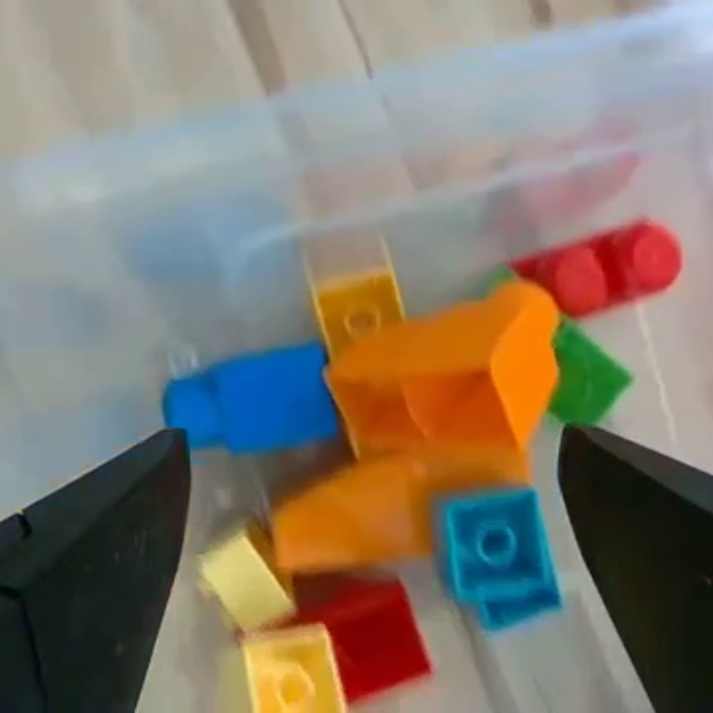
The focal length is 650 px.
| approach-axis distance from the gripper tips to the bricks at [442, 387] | 8.6 cm. |
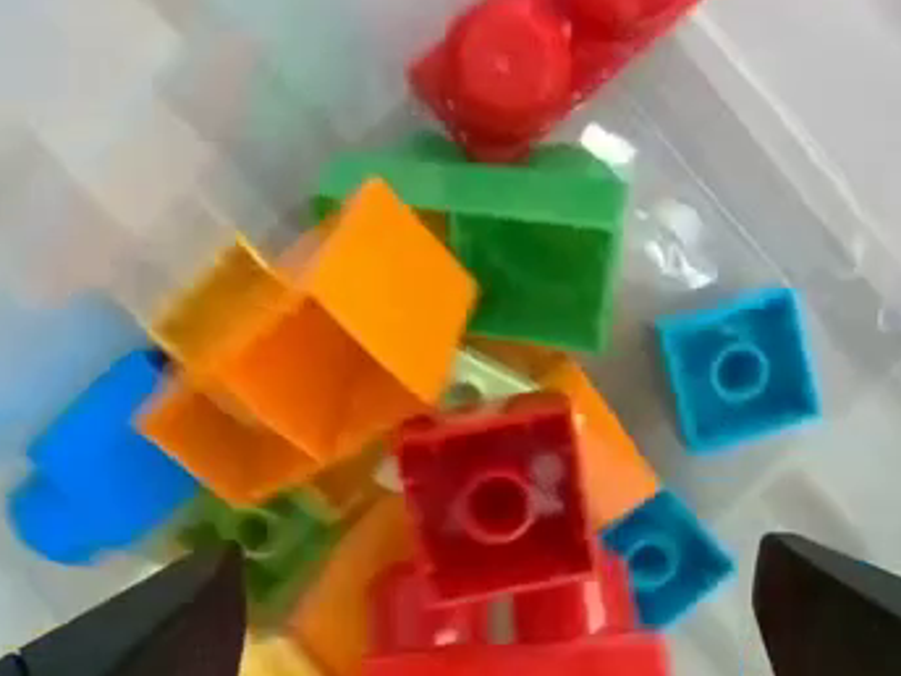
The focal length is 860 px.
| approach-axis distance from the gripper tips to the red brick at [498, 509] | 4.1 cm. |
